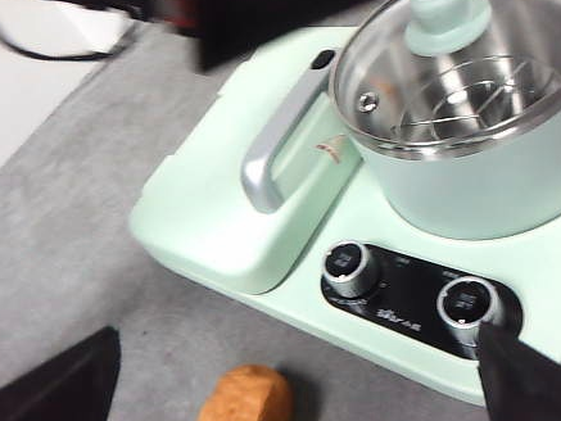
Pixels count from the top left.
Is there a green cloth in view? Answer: No.
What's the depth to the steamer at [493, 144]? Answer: Roughly 29 cm.
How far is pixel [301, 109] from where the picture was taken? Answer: Roughly 41 cm.
